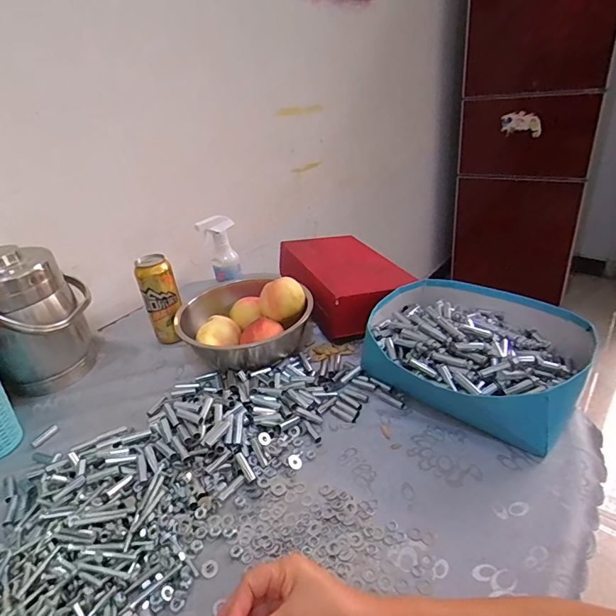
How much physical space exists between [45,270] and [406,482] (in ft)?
2.113

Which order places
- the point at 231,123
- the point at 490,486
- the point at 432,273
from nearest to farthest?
the point at 490,486 → the point at 231,123 → the point at 432,273

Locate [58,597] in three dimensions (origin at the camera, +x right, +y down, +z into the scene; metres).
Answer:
(-0.240, 0.279, 0.403)

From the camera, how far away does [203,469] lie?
528 mm

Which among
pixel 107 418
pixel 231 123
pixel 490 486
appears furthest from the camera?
pixel 231 123

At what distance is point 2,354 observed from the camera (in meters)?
0.684

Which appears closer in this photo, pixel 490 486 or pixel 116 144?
pixel 490 486

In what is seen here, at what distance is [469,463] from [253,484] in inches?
10.58

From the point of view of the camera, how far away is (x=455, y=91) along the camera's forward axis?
176.8 centimetres

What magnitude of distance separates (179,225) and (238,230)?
19.4cm

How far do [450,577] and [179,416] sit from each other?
1.228 feet

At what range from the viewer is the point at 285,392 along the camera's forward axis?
0.620 m

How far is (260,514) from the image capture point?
489mm

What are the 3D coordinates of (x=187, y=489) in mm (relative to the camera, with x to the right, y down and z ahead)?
(-145, 217, 502)

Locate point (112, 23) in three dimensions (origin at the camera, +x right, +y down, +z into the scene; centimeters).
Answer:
(-40.1, -58.5, 86.1)

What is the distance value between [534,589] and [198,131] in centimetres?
107.6

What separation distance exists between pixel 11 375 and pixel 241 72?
2.948 ft

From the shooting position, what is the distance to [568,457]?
515 mm

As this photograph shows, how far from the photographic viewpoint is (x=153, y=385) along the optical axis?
709mm

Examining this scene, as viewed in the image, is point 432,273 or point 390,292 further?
point 432,273

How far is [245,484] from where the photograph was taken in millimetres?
523

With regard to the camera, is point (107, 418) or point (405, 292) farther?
point (405, 292)

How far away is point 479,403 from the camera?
0.512 m
